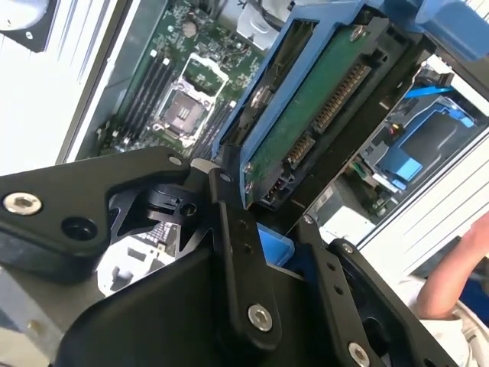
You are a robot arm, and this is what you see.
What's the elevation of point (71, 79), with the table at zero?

Approx. 0.0 centimetres.

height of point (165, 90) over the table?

Approx. 3.0 centimetres.

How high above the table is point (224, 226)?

Approx. 45.8 centimetres.

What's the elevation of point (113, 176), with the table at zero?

Approx. 45.4 centimetres.

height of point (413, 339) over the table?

Approx. 47.5 centimetres.

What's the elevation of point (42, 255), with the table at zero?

Approx. 48.3 centimetres.

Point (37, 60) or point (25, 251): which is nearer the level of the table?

Point (37, 60).

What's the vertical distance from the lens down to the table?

Approx. 53.0 centimetres.

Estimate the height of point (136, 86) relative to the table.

Approx. 2.9 centimetres.

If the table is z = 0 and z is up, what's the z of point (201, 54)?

Approx. 2.8 centimetres.

